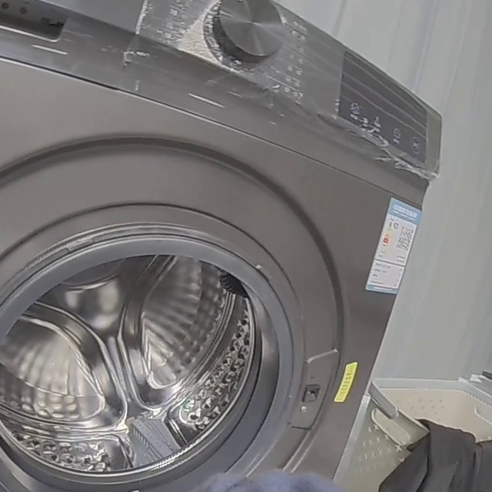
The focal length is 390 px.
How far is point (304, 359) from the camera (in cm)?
44.6
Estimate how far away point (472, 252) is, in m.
1.721
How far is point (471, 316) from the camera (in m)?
1.895
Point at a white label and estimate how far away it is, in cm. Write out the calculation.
Pixel: (388, 265)
Edge pixels: (380, 291), (406, 205)
Size in pixels = √((406 − 380)² + (291 − 205)²) = 90 px
True size ≈ 11.1 cm
Depth = focal length × true size / size in pixels = 390 × 11.1 / 90 = 48.1 cm
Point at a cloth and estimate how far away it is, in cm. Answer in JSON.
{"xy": [448, 466], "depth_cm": 65.5}
